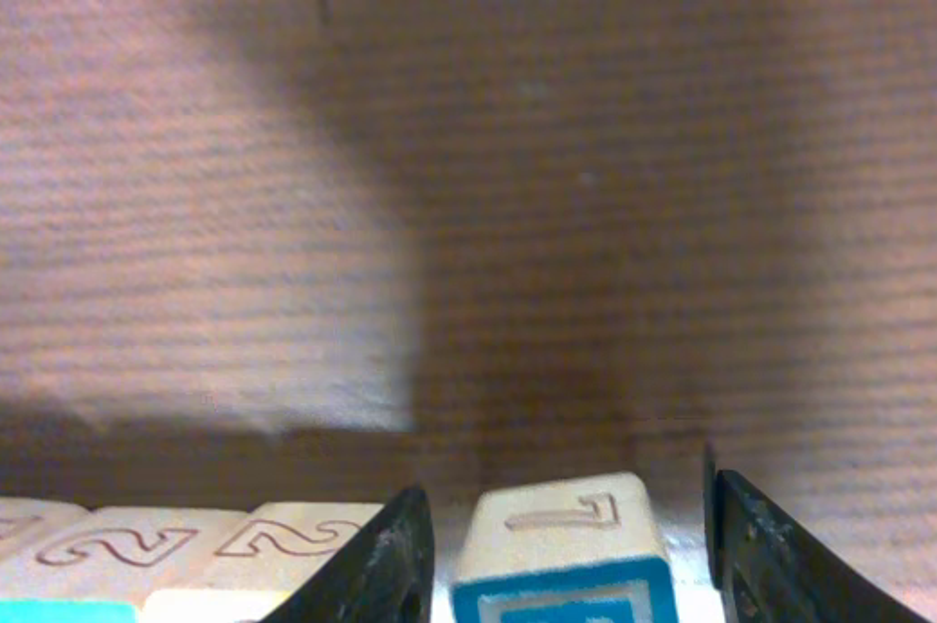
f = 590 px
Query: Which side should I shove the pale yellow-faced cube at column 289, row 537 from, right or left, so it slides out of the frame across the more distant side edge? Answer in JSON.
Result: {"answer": "left"}
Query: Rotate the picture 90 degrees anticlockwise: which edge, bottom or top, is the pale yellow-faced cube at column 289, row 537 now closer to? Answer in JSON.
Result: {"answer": "bottom"}
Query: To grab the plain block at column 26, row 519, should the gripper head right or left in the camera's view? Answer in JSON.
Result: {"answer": "left"}
